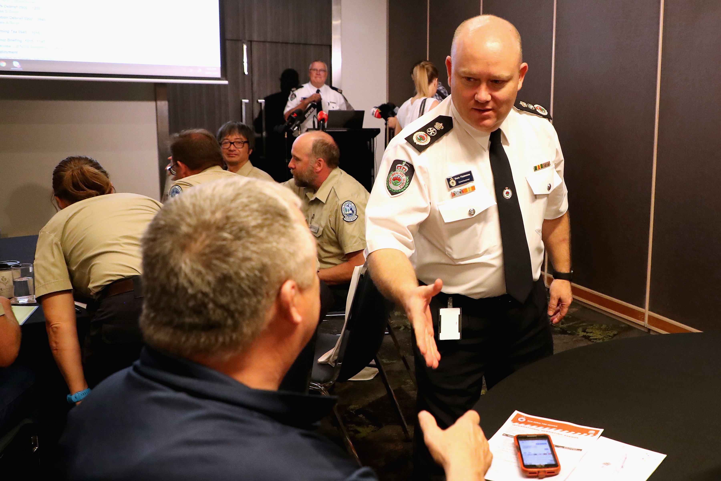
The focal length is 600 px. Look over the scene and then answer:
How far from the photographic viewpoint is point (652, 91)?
3596 millimetres

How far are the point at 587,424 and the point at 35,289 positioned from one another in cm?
168

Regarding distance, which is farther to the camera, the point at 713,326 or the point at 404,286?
the point at 713,326

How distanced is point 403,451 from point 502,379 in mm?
1168

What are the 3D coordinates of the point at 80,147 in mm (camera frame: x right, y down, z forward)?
(-1757, -587, 3758)

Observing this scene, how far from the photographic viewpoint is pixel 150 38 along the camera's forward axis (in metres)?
3.93

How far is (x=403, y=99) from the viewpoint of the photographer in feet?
24.6

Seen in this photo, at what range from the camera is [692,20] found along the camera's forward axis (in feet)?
10.8

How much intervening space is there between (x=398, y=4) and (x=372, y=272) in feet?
21.1

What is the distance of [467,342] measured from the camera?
5.35 ft

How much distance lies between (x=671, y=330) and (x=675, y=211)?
0.72m

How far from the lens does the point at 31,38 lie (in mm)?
3648

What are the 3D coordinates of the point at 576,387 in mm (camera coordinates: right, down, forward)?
(462, 315, 1281)

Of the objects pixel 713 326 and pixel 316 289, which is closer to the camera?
pixel 316 289

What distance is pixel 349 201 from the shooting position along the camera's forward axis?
3.08 meters

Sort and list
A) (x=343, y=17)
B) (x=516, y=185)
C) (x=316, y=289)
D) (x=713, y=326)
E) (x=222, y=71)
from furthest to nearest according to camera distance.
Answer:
(x=343, y=17), (x=222, y=71), (x=713, y=326), (x=516, y=185), (x=316, y=289)

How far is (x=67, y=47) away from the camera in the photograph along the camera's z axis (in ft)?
12.2

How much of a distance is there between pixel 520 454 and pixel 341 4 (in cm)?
721

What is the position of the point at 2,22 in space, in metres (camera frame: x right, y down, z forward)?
(-2.12, -1.29, 3.56)

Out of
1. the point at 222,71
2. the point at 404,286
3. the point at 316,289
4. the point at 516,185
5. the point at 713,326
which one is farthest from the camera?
the point at 222,71

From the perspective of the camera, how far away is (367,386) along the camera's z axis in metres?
3.04

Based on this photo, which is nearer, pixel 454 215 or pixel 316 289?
pixel 316 289

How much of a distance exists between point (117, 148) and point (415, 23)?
438 cm
